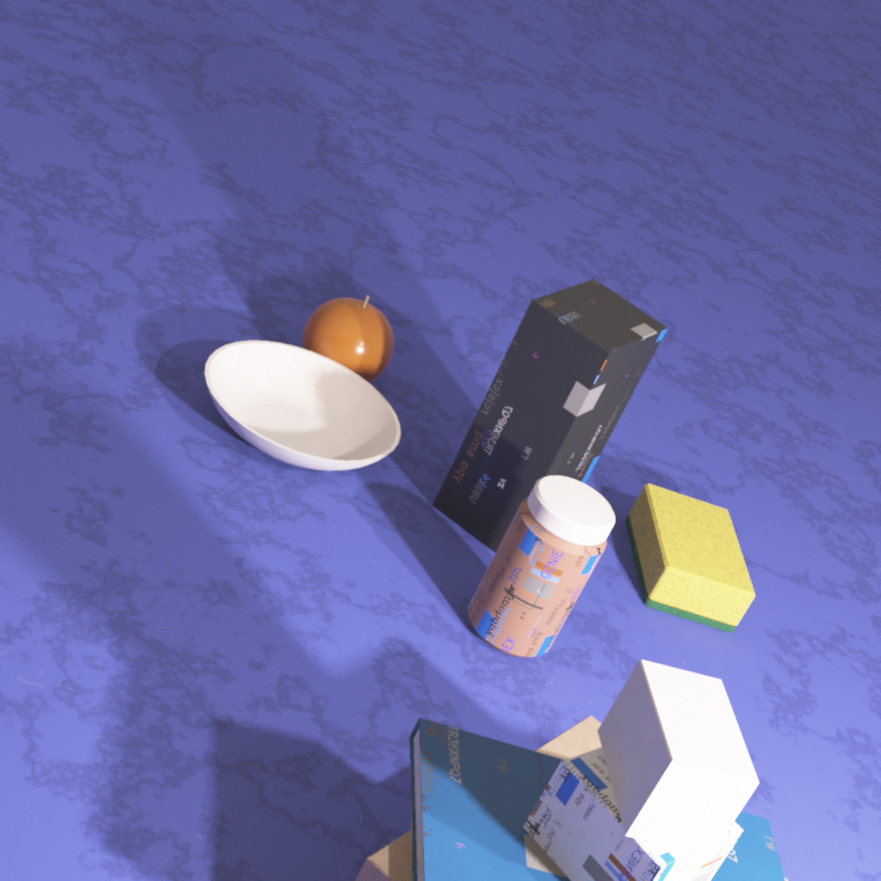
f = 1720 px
### Guess how far pixel column 576, row 475 is from the lens. Answer in meters. Use a full sentence.
The camera is separated from pixel column 576, row 475 by 1.23m.

### Tell me how far into the scene the box at column 676, row 758 sits, measured from the camera. Answer in meters. Use a full sentence.
Measured from the camera, the box at column 676, row 758 is 0.77m away.

### Along the viewing direction, how far away is pixel column 518, row 5 (meters)? Use a full sentence.
Seen from the camera, pixel column 518, row 5 lies at a depth of 2.43m.

